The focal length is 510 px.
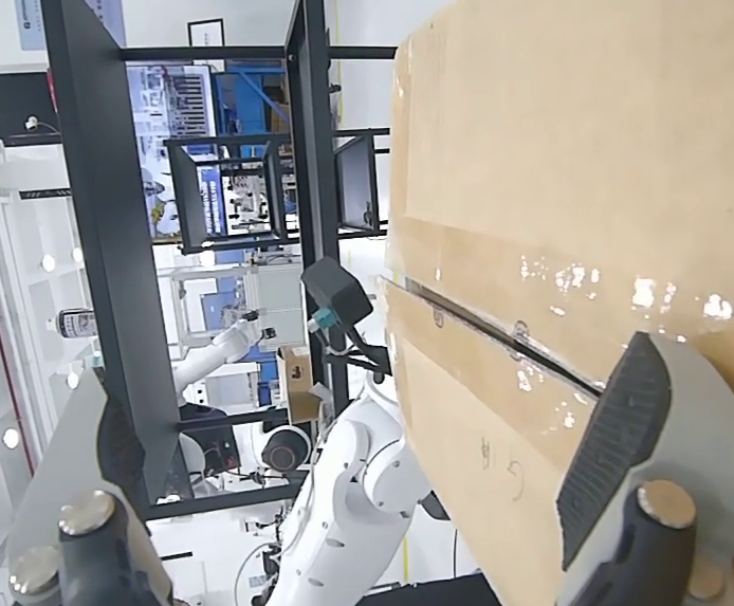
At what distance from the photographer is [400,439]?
1.499ft

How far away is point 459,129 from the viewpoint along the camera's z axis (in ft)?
0.716

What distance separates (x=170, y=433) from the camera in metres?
0.999

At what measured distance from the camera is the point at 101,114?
0.758 metres

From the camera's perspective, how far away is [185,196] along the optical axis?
5.094 ft

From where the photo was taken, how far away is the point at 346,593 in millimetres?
483

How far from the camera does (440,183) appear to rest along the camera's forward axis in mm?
244

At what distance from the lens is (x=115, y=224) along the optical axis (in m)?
0.782

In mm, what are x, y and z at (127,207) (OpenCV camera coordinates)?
(-400, -145, 851)

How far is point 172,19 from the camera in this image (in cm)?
299.9
